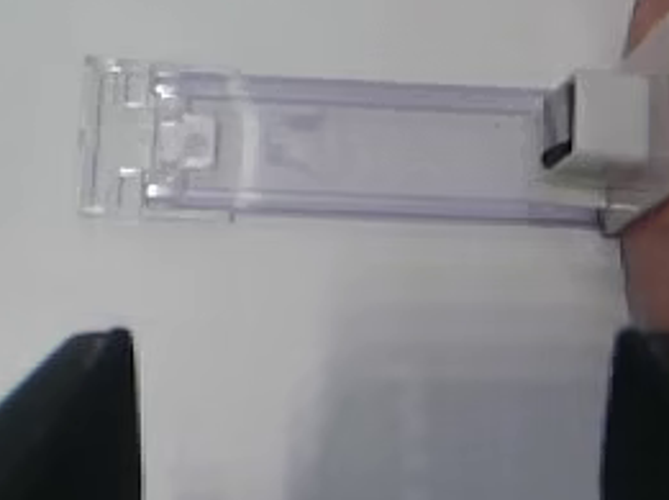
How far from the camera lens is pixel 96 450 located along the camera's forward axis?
0.342 ft

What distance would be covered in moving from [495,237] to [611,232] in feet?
0.089

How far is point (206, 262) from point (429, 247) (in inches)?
2.07

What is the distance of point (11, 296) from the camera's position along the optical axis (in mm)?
294

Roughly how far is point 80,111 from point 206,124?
30 millimetres

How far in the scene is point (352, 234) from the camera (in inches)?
11.76

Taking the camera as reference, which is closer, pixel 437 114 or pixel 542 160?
pixel 542 160

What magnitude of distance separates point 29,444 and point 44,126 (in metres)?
0.213

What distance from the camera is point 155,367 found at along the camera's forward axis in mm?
293

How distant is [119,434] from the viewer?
113mm

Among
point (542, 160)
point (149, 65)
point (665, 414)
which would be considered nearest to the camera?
point (665, 414)

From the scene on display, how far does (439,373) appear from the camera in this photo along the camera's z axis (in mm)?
296

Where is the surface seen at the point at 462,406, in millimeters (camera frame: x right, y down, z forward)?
(30, 36, 295)

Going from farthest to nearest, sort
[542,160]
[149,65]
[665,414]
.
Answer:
[149,65], [542,160], [665,414]

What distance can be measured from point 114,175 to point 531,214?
10.0 cm

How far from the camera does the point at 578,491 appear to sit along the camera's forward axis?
0.294m

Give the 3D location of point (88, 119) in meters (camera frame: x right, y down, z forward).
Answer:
(-0.059, -0.031, 0.299)

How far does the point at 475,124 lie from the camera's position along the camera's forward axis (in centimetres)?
30.3

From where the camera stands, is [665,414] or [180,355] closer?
[665,414]

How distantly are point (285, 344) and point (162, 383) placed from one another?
0.029 m

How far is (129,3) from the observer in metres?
0.304

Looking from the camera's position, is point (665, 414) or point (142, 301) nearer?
point (665, 414)

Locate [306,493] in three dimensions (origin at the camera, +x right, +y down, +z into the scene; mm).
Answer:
(-6, 54, 291)
